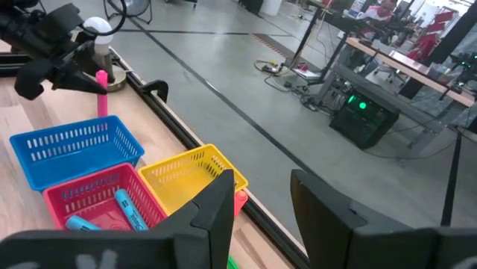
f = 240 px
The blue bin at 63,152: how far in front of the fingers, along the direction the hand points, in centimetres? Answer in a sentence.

In the gripper's forward direction, the gap from the tips to the blue bin measures 27.6 cm.

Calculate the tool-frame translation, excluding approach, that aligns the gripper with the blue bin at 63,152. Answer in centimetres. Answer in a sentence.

Aligning the claw with the blue bin at 63,152 in the gripper's own frame takes 31.1 cm left and 11.4 cm down.

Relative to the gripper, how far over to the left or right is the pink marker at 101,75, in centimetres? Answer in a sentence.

Measured left/right from the fingertips, the pink marker at 101,75 sits 26.6 cm left.

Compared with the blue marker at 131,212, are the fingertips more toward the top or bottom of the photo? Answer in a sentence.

The fingertips are closer to the top edge than the blue marker at 131,212.

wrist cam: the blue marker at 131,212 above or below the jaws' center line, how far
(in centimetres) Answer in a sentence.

Looking through the wrist camera, the vertical separation between the gripper's forward line and the blue marker at 131,212 is 17.6 cm down.

